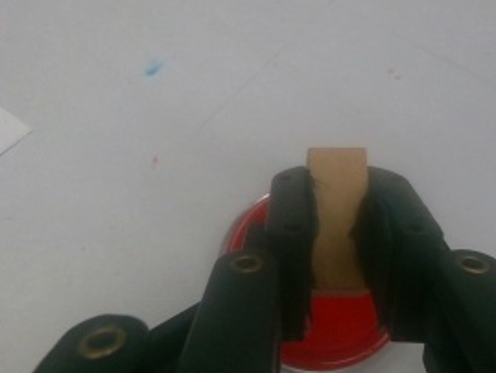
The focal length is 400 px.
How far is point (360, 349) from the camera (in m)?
0.15
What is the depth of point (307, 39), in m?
0.24
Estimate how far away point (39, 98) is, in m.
0.20
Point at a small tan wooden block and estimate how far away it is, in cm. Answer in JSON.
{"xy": [338, 165], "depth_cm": 10.3}
